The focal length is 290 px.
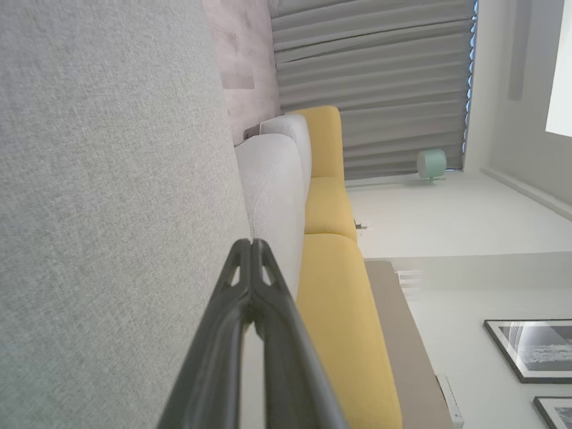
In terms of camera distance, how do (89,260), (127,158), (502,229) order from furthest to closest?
1. (502,229)
2. (127,158)
3. (89,260)

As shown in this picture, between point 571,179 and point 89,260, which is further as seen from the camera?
point 571,179

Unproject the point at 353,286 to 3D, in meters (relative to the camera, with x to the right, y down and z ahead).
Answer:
(0.291, 0.315, 1.304)

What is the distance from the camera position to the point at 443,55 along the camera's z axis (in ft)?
10.683

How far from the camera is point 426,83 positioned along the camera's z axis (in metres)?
3.377

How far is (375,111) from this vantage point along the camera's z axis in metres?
3.546

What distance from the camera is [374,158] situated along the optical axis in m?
3.763

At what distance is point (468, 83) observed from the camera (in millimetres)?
3331

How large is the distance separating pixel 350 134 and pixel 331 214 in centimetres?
194.3

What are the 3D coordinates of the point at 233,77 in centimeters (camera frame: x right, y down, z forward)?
(-30.4, -79.6, 168.5)

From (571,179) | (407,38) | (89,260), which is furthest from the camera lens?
(407,38)

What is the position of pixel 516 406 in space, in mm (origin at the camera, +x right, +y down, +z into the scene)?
(925, 770, 1196)

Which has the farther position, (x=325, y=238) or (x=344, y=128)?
(x=344, y=128)

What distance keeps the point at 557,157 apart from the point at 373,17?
2.141m

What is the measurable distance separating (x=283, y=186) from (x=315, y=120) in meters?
2.198

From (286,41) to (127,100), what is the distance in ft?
11.990

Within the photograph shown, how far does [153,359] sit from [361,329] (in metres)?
1.011

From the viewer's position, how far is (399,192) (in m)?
3.273

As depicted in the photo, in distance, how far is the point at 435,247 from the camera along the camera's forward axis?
6.950ft

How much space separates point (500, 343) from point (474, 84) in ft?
9.090

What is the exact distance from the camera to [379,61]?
10.942 feet

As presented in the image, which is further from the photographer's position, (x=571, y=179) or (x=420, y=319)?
(x=571, y=179)

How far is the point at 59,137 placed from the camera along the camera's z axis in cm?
12.1
